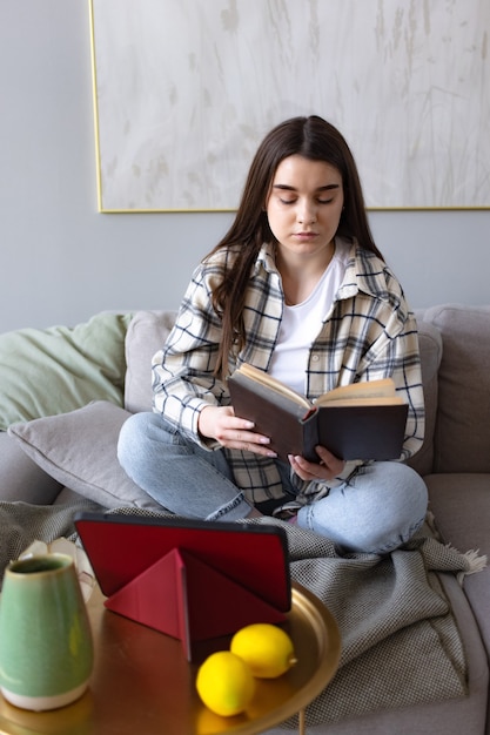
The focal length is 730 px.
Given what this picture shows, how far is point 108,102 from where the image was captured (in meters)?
2.04

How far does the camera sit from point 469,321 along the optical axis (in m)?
1.86

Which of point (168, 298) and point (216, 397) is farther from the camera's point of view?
point (168, 298)

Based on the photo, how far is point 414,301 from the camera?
223cm

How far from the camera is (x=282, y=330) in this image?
1.56 metres

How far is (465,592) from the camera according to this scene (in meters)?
1.33

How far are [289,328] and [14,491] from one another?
2.25 feet

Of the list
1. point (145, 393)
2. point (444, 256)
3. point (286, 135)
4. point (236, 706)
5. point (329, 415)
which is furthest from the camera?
point (444, 256)

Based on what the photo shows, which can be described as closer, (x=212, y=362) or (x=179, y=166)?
(x=212, y=362)

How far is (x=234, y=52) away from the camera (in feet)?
6.64

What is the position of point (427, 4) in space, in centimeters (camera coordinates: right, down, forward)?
(51, -102, 203)

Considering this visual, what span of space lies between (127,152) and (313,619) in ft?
5.19

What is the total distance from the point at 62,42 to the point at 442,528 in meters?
1.63

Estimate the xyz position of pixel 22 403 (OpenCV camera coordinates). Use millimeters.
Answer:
(-559, 90, 1827)

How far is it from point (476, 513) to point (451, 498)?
0.09 m

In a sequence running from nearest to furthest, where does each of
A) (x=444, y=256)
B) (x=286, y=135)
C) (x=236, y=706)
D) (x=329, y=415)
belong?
(x=236, y=706), (x=329, y=415), (x=286, y=135), (x=444, y=256)

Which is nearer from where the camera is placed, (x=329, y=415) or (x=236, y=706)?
(x=236, y=706)

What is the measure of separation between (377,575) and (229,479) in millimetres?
384

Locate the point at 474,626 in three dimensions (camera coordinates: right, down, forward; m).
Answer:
(0.38, 0.44, 1.22)

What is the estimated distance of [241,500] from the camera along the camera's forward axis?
150cm

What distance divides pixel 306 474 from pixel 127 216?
45.9 inches

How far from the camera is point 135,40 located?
2.01 m

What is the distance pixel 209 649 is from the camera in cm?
80
